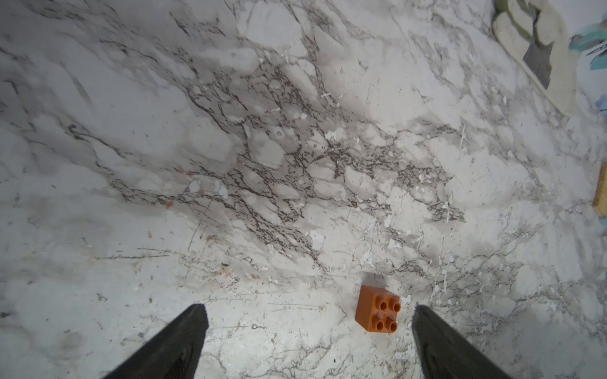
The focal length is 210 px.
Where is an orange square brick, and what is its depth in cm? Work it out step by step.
Position in the image: (378, 308)
Edges: (357, 306), (397, 313)
Size in the image = sqrt((397 - 357)^2 + (313 - 306)^2) = 41 px
Real size ≈ 3.5 cm
Distance = focal length * real size / size in the image = 210 * 3.5 / 41 = 17.9 cm
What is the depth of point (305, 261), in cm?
18.3
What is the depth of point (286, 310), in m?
0.176
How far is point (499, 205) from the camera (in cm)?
29.3
